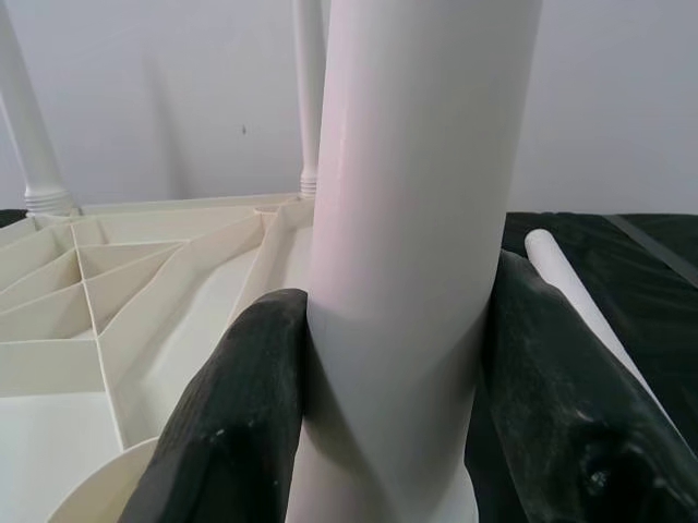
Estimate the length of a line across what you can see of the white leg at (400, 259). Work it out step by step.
True span ≈ 3.2 cm
Opposite edges: (314, 252), (495, 268)
Span in the image = sqrt((495 - 314)^2 + (268 - 252)^2) = 182 px
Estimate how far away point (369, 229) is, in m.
0.07
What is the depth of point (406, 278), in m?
0.07
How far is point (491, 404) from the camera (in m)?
0.08
